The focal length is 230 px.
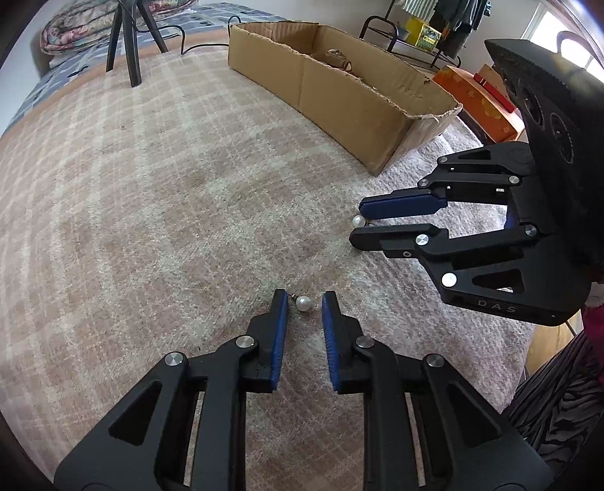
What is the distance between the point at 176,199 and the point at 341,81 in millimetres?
145

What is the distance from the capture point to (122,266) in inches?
4.26

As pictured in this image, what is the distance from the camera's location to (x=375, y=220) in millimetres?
162

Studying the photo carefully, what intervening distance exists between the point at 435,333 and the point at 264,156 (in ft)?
0.586

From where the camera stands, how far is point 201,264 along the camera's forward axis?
0.401 ft

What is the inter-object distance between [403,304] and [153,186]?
0.616 feet

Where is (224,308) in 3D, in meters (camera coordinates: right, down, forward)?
(-0.042, 0.037, 0.115)

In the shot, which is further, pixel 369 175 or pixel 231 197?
pixel 369 175

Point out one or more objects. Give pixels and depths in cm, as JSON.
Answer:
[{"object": "pearl earring", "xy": [303, 303], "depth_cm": 12.3}]

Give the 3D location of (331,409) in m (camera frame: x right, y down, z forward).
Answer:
(0.015, 0.093, 0.100)

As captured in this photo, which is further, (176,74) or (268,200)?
(176,74)

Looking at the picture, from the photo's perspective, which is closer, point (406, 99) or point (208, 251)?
point (208, 251)

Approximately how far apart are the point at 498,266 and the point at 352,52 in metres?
0.345

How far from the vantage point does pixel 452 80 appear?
1045 millimetres

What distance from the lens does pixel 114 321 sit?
0.307 feet

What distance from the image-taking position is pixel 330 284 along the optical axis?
134 millimetres

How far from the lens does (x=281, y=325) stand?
93 millimetres

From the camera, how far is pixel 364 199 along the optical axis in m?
0.154
